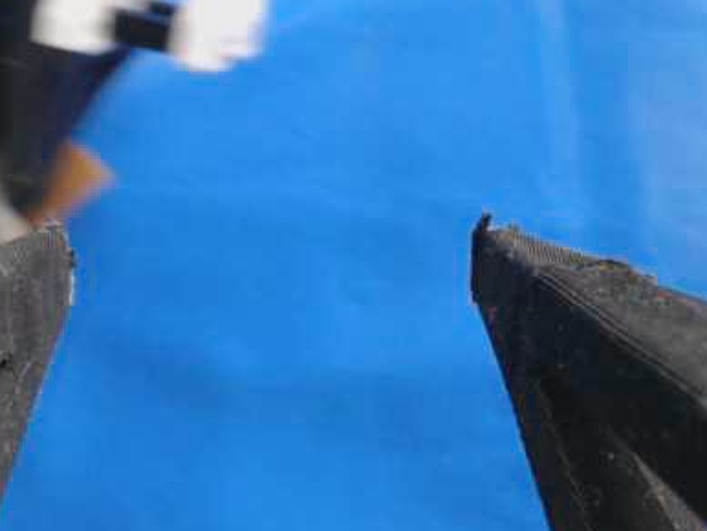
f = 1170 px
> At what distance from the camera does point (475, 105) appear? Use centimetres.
44.0 cm
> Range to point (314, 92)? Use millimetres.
440 mm
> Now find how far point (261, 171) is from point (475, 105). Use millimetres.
85 mm
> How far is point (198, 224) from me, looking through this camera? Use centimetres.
41.3 cm
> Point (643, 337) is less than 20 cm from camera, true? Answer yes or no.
yes
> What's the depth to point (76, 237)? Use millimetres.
409 mm
